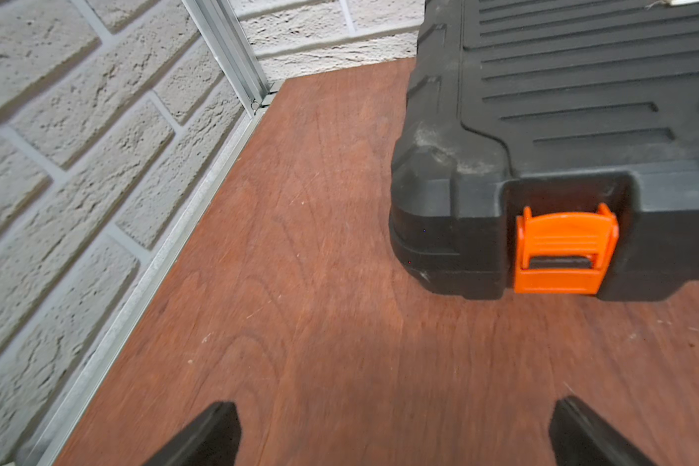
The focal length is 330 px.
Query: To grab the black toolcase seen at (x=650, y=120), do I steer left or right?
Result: Right, no doubt.
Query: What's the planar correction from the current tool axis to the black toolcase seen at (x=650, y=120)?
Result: Go 9.9 centimetres right and 6.0 centimetres up.
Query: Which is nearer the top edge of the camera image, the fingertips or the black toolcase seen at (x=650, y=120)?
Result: The black toolcase seen at (x=650, y=120) is closer to the top edge than the fingertips.
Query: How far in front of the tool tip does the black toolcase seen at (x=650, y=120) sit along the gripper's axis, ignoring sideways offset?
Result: About 7.1 centimetres, forward only.
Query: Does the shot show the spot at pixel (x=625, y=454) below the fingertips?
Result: Yes.
